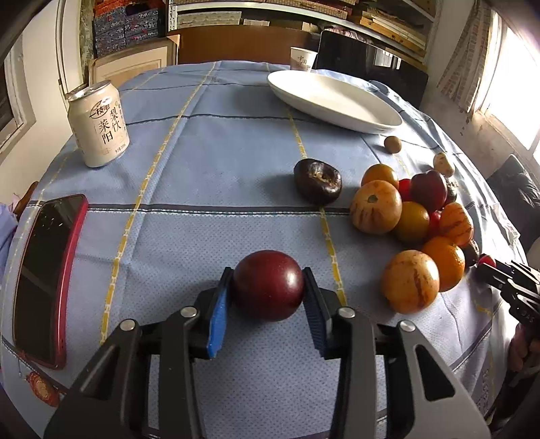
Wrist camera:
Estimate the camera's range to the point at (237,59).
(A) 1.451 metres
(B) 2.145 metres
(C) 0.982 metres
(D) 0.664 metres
(C) 0.982 metres

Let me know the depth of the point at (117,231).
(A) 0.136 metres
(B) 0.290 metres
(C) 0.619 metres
(A) 0.136 metres

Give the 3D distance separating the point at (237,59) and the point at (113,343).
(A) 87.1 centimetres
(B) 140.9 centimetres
(B) 140.9 centimetres

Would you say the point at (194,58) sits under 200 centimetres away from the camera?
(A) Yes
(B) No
(A) Yes

